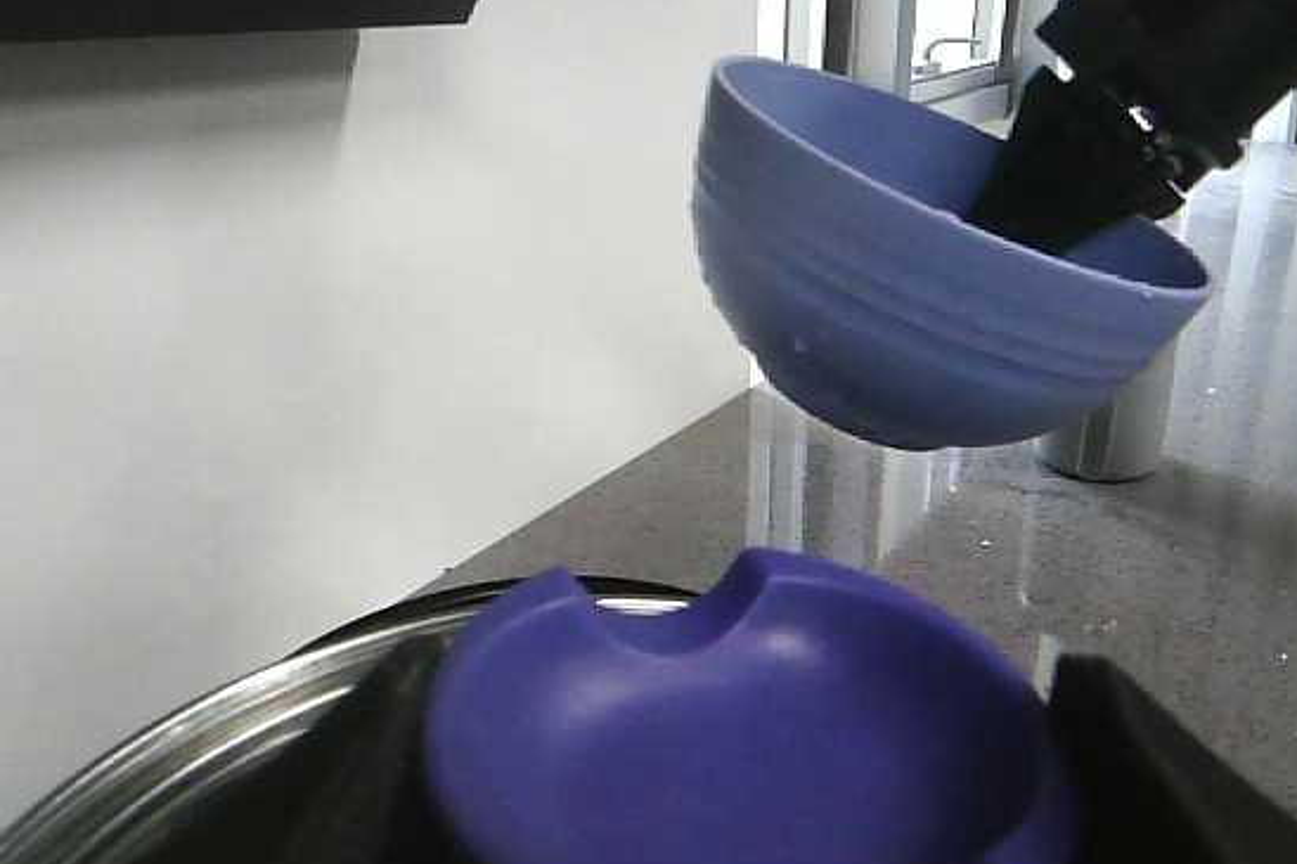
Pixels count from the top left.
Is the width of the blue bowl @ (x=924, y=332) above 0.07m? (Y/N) Y
